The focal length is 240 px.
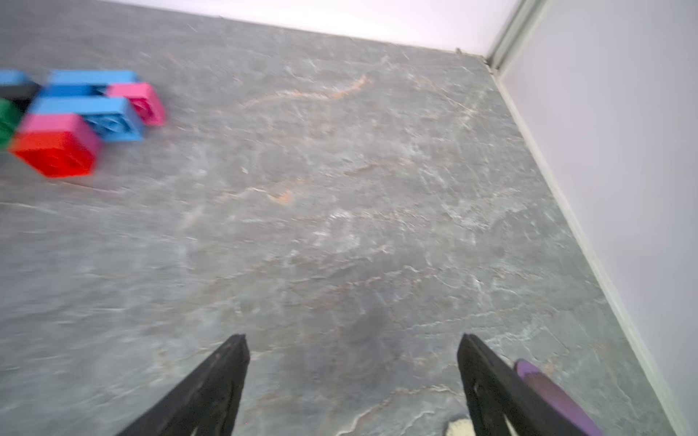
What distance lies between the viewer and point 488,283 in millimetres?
220

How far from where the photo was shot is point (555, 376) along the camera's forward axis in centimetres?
18.8

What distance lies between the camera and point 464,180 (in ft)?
0.922

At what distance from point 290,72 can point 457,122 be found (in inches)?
9.43

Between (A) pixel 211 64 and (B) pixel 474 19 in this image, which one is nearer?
(A) pixel 211 64

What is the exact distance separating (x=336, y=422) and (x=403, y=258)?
0.400ft

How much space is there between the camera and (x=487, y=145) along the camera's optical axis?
320 mm

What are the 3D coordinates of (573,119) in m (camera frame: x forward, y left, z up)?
(0.322, -0.293, 0.113)

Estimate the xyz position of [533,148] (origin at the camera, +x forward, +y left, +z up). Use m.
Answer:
(0.331, -0.246, 0.080)

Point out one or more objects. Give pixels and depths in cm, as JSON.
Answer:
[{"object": "lego", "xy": [76, 117], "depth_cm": 20.8}]

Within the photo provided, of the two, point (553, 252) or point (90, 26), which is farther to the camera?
point (90, 26)

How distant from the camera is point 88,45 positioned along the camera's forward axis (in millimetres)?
310

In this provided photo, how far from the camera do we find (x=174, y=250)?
7.79 inches

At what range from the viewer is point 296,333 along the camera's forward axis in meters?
0.180

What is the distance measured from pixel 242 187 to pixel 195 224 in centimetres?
5.1

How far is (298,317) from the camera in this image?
18.5 centimetres

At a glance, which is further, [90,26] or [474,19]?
[474,19]
